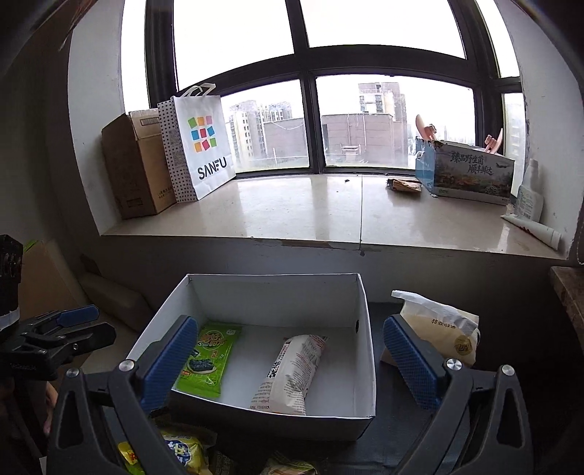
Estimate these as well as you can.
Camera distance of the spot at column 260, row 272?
46.5 cm

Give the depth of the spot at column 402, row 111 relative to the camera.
65.0 cm

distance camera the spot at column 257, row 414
16.3 cm

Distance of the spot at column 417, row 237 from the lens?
35.9 cm

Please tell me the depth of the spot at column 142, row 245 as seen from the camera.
56.7 cm

